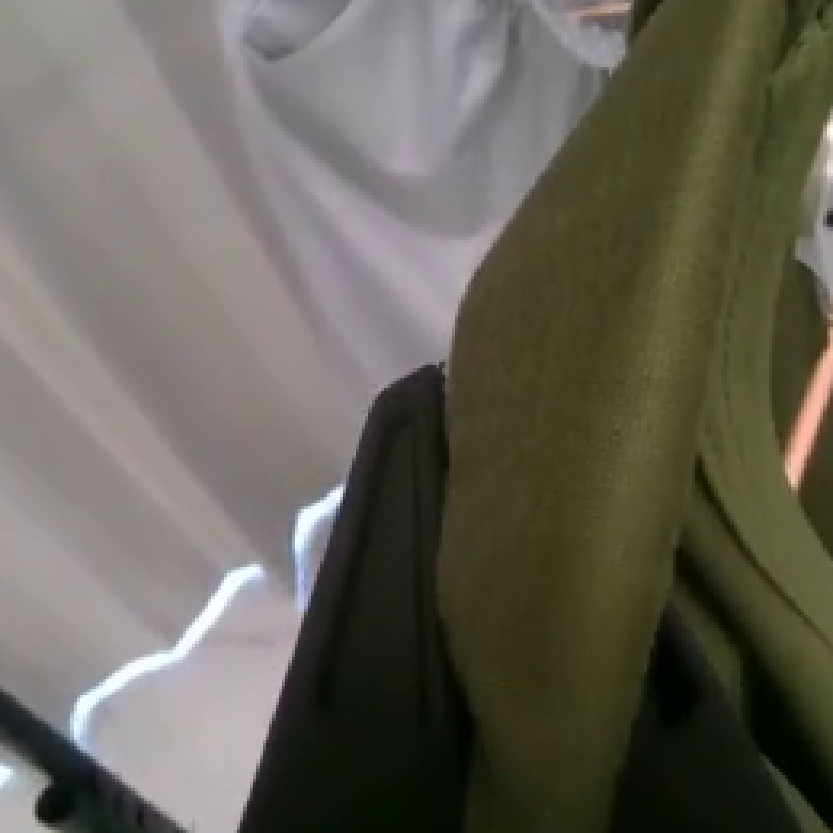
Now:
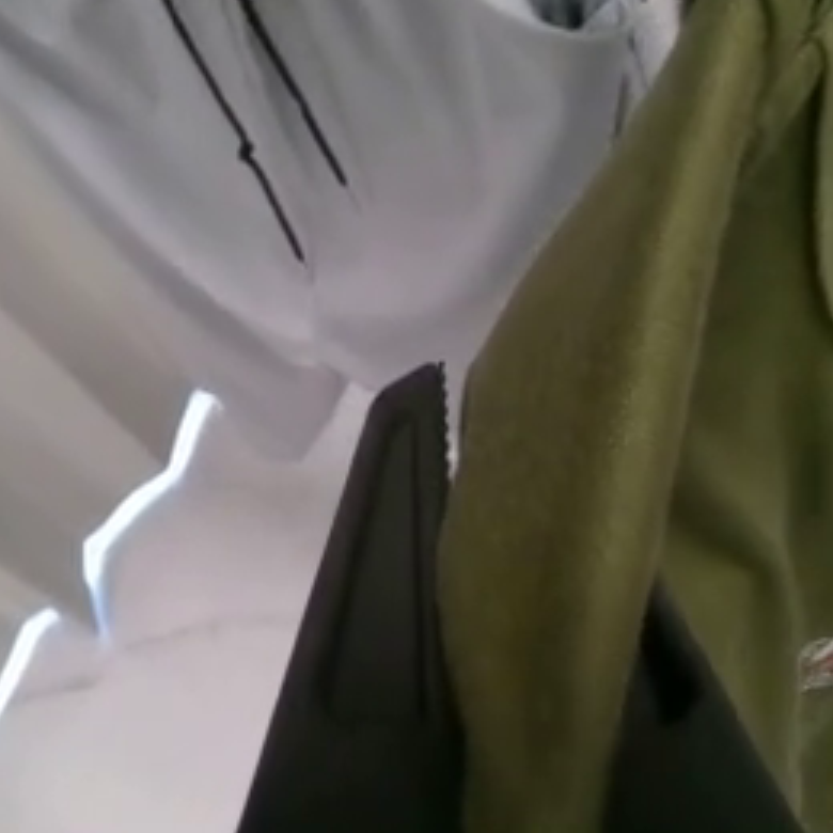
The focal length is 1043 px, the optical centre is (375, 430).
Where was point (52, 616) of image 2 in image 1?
[256, 572]
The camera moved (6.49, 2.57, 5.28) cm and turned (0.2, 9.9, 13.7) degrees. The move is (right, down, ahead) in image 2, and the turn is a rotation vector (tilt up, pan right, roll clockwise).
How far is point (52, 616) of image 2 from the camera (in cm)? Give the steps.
Same point in image 1: (256, 572)
Lens distortion: small
Without the rotation = (256, 572) rotated by (-0.2, -9.9, -13.7) degrees = (109, 627)
Disparity in x = 109 - 52 = 57 px
Pixels from centre = 109 - 375 = -266 px
Depth = (focal length · move right - pixels from centre · move ahead) / disparity = (1043 · 6.49 - (-266) · 5.28) / 57 = (6769.07 - (-1404.48)) / 57 = 8173.55 / 57 = 143.4 cm
